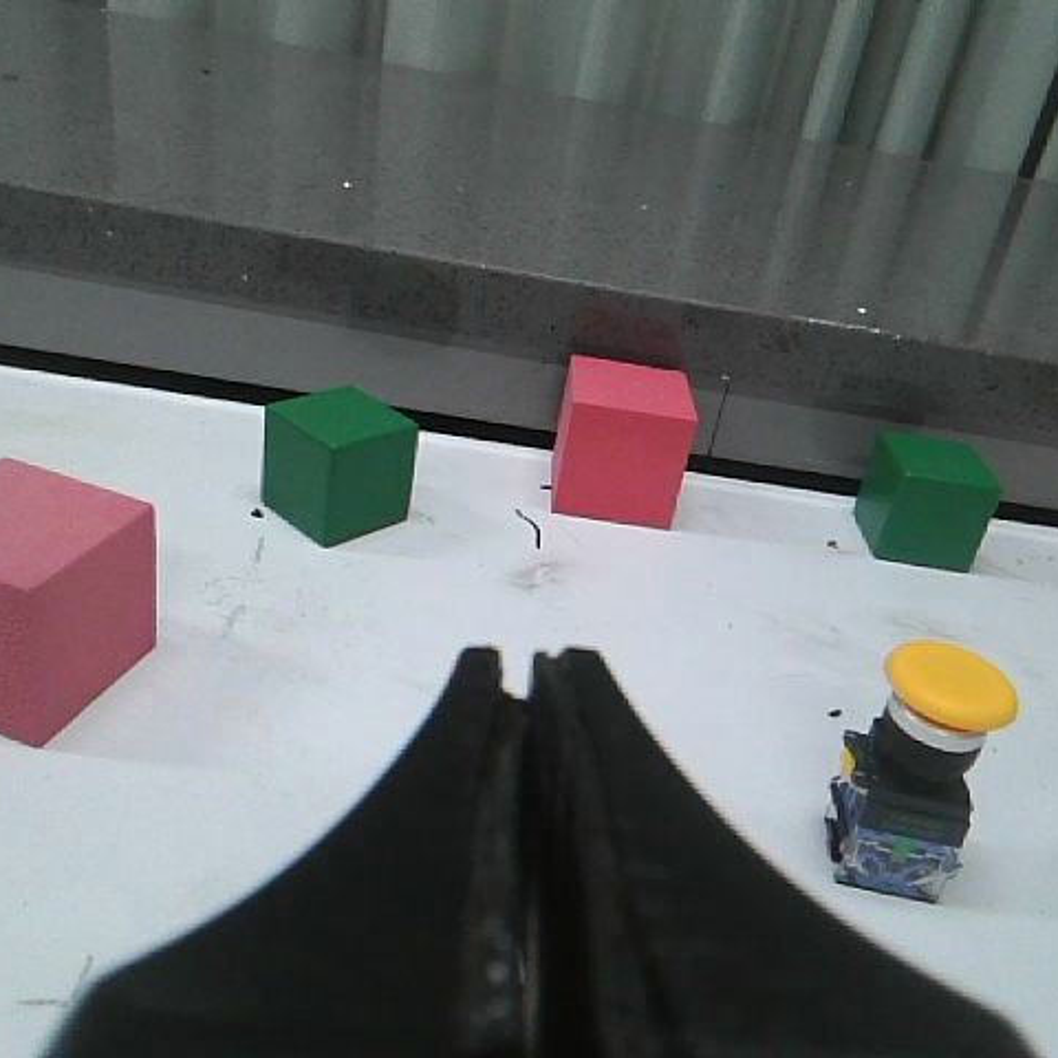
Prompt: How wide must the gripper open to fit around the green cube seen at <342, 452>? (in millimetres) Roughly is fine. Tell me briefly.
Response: 65 mm

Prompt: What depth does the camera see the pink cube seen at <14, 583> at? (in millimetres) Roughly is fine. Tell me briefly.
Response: About 312 mm.

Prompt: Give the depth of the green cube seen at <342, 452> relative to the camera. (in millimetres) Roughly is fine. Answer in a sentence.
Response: It's about 446 mm away.

